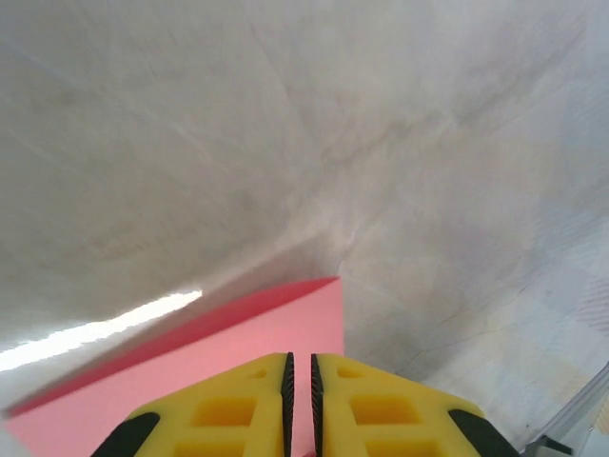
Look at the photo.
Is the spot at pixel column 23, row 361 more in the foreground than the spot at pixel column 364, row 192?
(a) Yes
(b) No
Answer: a
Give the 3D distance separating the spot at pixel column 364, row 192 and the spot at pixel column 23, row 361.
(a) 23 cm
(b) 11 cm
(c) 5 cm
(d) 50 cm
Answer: b
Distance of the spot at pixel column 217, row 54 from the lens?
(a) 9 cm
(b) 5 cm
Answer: a
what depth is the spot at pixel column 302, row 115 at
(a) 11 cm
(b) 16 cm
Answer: a
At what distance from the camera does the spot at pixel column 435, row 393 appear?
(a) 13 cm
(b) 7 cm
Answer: b
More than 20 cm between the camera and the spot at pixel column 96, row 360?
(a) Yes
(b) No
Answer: b
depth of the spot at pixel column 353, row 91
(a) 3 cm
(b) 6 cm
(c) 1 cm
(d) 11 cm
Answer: d
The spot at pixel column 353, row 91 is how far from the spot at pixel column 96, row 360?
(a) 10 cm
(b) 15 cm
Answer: a
